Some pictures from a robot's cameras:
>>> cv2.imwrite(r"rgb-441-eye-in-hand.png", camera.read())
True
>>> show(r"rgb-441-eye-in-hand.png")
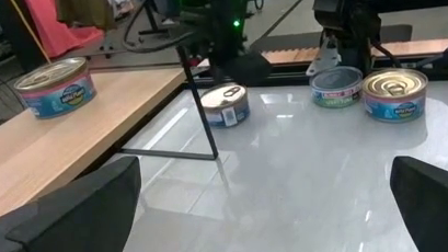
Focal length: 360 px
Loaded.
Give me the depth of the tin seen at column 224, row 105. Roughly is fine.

579 millimetres

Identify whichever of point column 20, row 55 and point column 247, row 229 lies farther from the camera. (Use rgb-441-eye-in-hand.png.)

point column 20, row 55

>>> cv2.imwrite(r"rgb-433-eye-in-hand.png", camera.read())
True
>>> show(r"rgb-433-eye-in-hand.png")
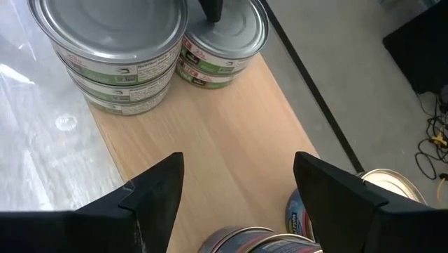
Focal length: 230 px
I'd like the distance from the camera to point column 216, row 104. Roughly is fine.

242 millimetres

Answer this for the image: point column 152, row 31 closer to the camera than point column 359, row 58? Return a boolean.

true

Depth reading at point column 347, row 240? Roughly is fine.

71 millimetres

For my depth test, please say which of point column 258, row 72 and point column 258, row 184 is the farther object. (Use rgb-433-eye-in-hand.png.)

point column 258, row 72

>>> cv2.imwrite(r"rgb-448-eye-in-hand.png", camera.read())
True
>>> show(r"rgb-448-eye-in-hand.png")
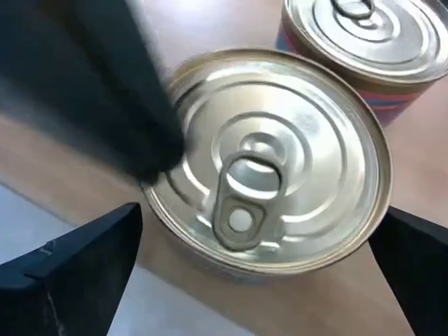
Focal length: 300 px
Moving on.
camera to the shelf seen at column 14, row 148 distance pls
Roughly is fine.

140 millimetres

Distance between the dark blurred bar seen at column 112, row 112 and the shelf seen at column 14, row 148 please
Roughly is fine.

117 millimetres

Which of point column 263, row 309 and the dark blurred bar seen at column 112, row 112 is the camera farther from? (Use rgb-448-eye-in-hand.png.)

point column 263, row 309

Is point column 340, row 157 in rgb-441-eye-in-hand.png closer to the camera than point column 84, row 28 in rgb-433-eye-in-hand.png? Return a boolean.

false

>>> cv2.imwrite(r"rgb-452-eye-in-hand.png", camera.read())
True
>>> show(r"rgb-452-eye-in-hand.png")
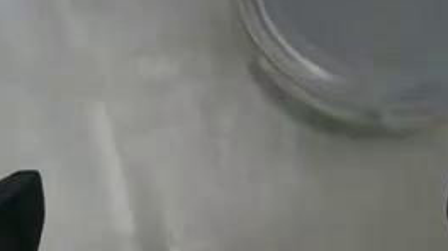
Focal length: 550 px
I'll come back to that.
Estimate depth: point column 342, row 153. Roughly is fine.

173 millimetres

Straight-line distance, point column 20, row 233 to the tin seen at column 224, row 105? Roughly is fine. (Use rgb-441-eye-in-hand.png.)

521 millimetres

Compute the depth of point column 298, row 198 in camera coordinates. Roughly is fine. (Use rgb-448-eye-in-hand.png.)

87 millimetres

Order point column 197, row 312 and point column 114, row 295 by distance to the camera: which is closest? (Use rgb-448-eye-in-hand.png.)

point column 114, row 295

